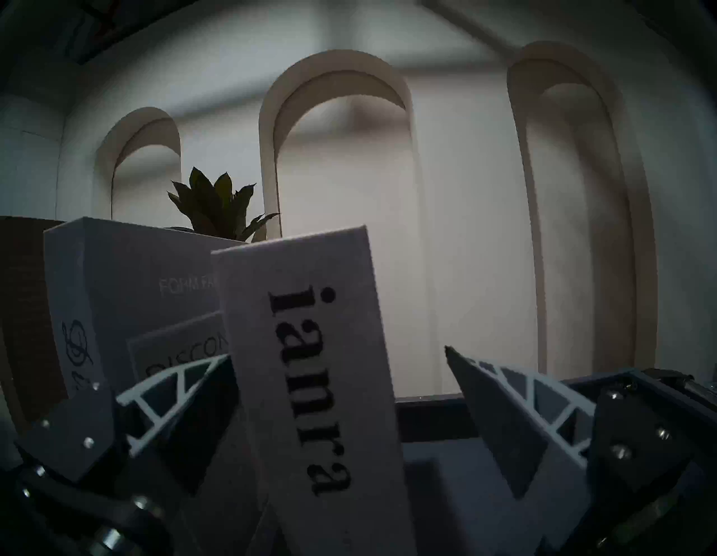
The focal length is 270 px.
Please report the distance between the lens and the spot at (441, 226).
a: 2.37m
b: 0.69m
c: 1.28m
Answer: c
I want to know how far the spot at (612, 300) is from the camera.
a: 2.55m
b: 4.79m
c: 0.72m
d: 1.36m
Answer: d
Find the real distance, not the image one, between the spot at (390, 88) and the spot at (567, 139).
a: 1.06m
b: 1.98m
Answer: a
Along the viewing direction, how far away is the spot at (567, 139)?
a: 1.36m
b: 2.28m
c: 3.84m
d: 6.46m
Answer: a
How far away does the spot at (324, 153) sit from the point where this was shot?
a: 1.52m
b: 2.39m
Answer: a
Distance of the spot at (542, 105) relative to the spot at (612, 300)?
a: 0.71m
b: 1.21m
c: 2.08m
d: 0.41m
Answer: b
For this image, determine the depth of the spot at (390, 88).
a: 0.78m
b: 1.46m
Answer: b
